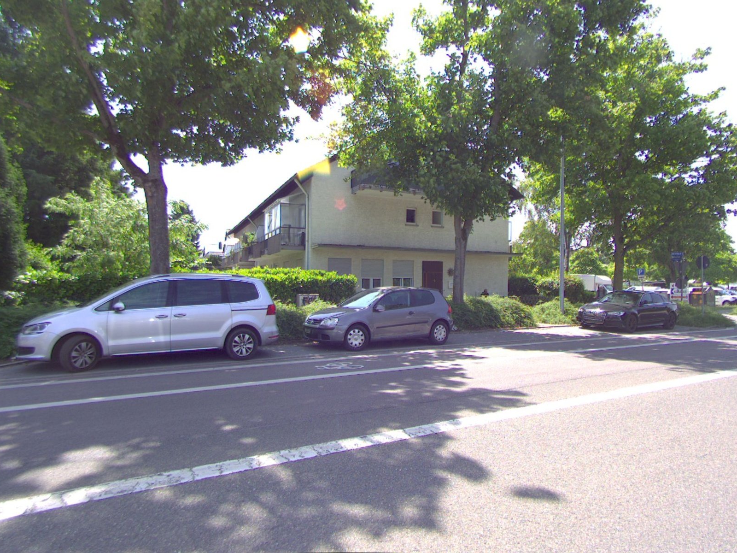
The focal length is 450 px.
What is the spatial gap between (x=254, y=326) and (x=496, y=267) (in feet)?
65.7

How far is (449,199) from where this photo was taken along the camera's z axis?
15.2 meters

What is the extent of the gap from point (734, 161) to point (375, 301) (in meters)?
20.7

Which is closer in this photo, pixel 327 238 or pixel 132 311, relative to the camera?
pixel 132 311

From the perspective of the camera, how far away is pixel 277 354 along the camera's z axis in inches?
380

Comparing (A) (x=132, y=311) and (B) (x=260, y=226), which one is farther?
(B) (x=260, y=226)

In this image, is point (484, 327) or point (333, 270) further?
point (333, 270)

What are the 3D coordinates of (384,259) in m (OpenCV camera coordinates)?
(0.82, -0.87, 23.84)

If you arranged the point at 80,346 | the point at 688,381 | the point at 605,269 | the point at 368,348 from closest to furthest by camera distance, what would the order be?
the point at 688,381 < the point at 80,346 < the point at 368,348 < the point at 605,269

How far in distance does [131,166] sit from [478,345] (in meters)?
9.74

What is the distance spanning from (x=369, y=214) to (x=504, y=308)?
924cm

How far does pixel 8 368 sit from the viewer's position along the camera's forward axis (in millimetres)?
7564

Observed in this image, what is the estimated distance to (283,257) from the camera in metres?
27.0

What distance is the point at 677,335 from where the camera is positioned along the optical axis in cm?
1395

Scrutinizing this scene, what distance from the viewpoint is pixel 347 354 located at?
32.5 ft

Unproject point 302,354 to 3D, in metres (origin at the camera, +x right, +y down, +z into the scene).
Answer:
(-1.41, 1.60, 9.65)

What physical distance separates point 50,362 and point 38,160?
19.6 meters

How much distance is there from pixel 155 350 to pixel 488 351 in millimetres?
6921

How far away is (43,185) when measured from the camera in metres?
22.9

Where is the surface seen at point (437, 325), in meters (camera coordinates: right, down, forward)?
(1.82, 1.25, 12.10)

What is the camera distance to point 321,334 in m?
10.6

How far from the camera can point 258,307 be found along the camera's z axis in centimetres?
945

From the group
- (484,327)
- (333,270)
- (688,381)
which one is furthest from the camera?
(333,270)
